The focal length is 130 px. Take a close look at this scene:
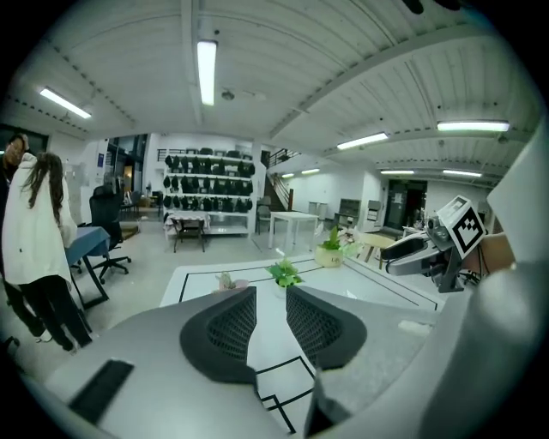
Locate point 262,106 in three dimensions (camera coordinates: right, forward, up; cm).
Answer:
(-22.4, 216.3, 239.0)

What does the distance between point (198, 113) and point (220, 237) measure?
113.63 inches

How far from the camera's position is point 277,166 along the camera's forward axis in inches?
214.93

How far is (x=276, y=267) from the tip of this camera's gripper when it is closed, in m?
0.242

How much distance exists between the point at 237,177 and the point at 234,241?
148.2cm

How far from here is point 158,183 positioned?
5846 millimetres

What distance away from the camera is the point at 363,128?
2279 millimetres

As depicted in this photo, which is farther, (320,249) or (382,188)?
(382,188)

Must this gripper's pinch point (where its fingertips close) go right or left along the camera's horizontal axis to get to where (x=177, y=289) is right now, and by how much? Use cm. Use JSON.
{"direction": "left", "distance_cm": 28.2}

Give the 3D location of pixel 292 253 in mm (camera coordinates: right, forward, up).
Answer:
(395, 2617, -653)

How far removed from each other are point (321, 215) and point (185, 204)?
5.059 m

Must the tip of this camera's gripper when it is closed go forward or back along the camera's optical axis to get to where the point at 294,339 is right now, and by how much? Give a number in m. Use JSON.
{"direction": "forward", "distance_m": 0.101}

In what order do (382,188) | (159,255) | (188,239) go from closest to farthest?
(159,255) → (188,239) → (382,188)

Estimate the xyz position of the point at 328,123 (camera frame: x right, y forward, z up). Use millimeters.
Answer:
(1316, 2482, 2306)

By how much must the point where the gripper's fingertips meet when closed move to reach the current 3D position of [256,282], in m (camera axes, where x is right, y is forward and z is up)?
(-0.059, 0.285, -0.143)

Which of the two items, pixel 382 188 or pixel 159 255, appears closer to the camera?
pixel 159 255

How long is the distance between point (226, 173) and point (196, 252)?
6.193 feet

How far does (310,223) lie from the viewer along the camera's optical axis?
5749mm

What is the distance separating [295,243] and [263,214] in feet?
4.424

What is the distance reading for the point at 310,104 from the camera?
1766 mm

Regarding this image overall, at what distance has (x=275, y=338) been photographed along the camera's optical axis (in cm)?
21.2

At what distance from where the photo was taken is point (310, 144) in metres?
3.838

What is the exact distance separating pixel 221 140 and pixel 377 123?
263.36 inches

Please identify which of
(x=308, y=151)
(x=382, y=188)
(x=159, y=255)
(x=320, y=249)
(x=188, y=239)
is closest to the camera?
(x=320, y=249)

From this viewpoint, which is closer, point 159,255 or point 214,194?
point 159,255

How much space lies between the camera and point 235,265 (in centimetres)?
47.9

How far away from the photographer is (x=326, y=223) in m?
5.467
